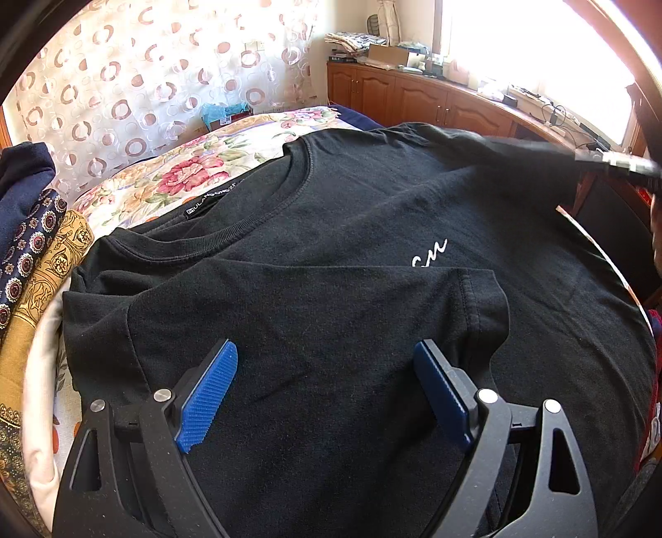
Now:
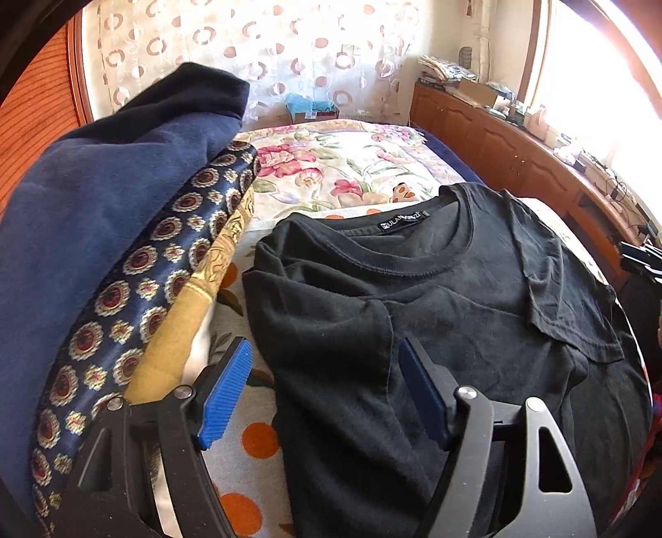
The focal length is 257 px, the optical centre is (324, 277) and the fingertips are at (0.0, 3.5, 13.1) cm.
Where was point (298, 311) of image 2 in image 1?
[80, 320]
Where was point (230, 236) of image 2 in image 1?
[52, 269]
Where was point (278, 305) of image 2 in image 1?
[71, 318]
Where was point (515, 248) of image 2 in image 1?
[376, 182]
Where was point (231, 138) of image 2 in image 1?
[41, 190]
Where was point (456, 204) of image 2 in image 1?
[287, 158]
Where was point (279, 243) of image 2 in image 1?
[89, 261]
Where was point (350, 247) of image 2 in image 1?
[146, 245]
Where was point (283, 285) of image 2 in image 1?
[74, 300]
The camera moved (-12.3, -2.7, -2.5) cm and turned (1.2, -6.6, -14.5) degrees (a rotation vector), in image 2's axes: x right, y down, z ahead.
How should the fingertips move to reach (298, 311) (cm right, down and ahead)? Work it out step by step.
In image 1: (80, 320)
Lens distortion: too large to triangulate
Estimated depth ≈ 14.0 cm
Right of the camera = (x − centre x) × depth ÷ focal length = (298 − 324) × 14.0 ÷ 257 = -1.4 cm
Down from the camera = (y − centre y) × depth ÷ focal length = (311 − 277) × 14.0 ÷ 257 = 1.9 cm
From the fingertips = (right, down, depth) − fingertips = (-1.4, 1.9, 14.0) − (0.0, 3.5, 13.1) = (-1.4, -1.6, 0.9) cm
Would closing now pinch that exact spot? maybe
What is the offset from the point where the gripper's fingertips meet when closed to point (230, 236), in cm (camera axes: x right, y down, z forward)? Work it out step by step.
In image 1: (52, 269)
Lens distortion: too large to triangulate
Estimated depth ≈ 15.6 cm
Right of the camera ≈ -6.1 cm
Down from the camera ≈ -2.6 cm
From the fingertips = (right, down, depth) − fingertips = (-6.1, -2.6, 15.6) − (0.0, 3.5, 13.1) = (-6.1, -6.1, 2.5) cm
Would closing now pinch that exact spot? no
